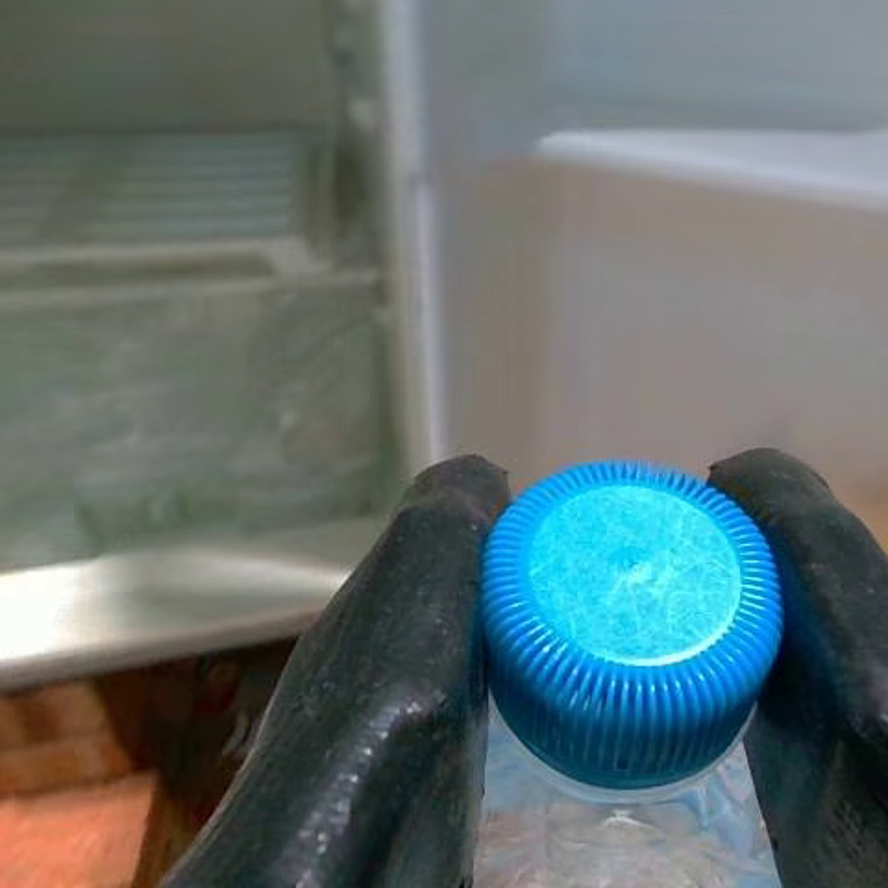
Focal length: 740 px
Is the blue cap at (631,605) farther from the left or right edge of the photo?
Left.
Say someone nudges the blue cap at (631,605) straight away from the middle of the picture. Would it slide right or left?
Right.
